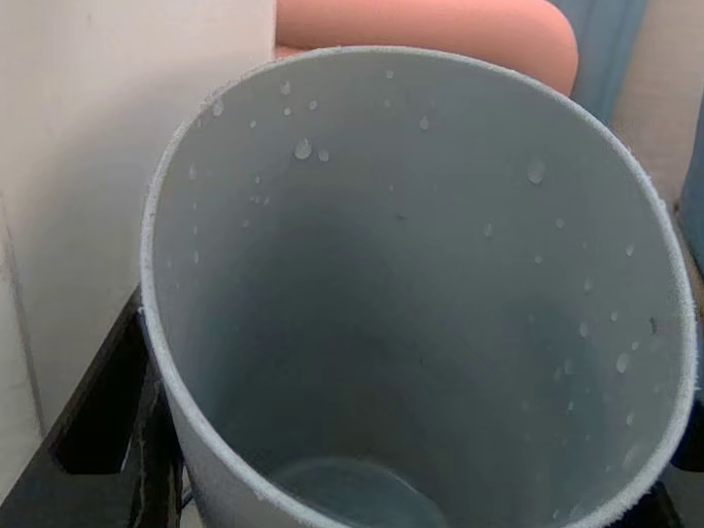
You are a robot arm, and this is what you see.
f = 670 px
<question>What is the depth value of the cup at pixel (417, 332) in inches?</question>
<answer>6.1</answer>
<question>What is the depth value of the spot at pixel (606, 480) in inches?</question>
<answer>3.6</answer>
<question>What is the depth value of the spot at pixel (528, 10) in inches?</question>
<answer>36.9</answer>
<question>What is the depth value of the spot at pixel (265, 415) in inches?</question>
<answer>6.6</answer>
